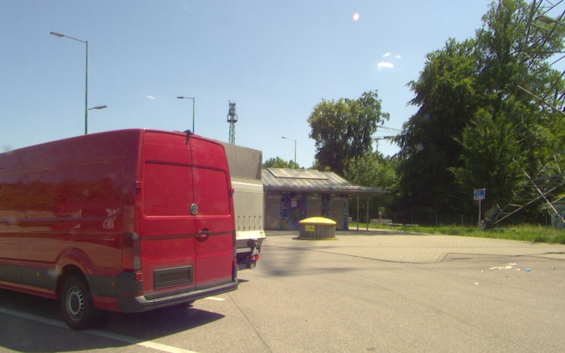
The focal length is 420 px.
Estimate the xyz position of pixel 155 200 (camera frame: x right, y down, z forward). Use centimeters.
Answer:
(-155, 27, 499)

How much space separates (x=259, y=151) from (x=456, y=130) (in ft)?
160

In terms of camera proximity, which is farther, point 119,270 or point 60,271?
point 60,271

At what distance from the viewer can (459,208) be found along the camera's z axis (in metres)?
49.6

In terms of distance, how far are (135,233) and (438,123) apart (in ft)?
174

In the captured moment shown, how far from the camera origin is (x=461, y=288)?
27.6ft

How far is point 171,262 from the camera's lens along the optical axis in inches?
199

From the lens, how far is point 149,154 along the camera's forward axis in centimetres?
501

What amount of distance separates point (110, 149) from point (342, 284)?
564 cm

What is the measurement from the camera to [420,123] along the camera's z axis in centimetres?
5212

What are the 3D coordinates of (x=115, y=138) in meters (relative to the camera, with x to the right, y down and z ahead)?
(-2.10, -0.45, 5.19)

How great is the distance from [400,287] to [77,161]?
6399 millimetres

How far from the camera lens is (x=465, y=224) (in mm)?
49888

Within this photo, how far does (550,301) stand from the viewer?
715 cm

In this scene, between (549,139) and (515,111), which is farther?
(549,139)

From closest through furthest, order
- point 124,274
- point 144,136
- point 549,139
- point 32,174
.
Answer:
point 124,274 < point 144,136 < point 32,174 < point 549,139

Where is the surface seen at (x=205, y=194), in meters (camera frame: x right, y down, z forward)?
(-1.07, 0.24, 5.72)

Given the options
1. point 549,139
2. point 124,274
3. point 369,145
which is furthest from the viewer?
point 369,145

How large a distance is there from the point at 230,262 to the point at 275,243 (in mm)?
13787

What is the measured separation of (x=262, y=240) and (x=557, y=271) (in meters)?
7.92

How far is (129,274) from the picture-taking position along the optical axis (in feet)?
15.3

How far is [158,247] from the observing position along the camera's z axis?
4.96m

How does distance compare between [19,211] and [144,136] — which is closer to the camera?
[144,136]
